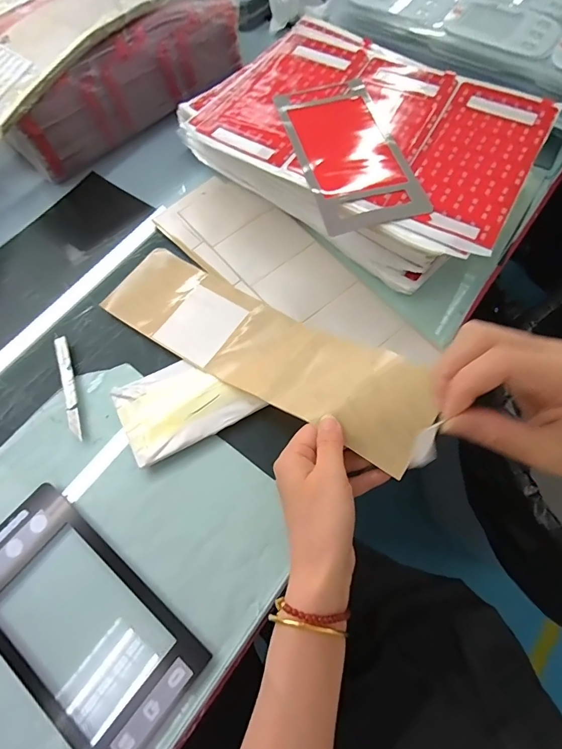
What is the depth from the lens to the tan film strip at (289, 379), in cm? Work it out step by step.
Opposite edges: (126, 277), (432, 446)
Actual size across the view ≈ 33.0 cm
Size in the image = √((432 − 126)² + (446 − 277)²) = 350 px
Focal length ≈ 400 px
Depth = focal length × actual size ÷ size in the image = 400 × 33.0 ÷ 350 = 37.7 cm
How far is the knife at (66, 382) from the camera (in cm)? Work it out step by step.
Opposite edges: (61, 336), (79, 441)
Actual size across the view ≈ 10.0 cm
Size in the image = √((79 − 61)² + (441 − 336)²) = 107 px
Depth = focal length × actual size ÷ size in the image = 400 × 10.0 ÷ 107 = 37.4 cm
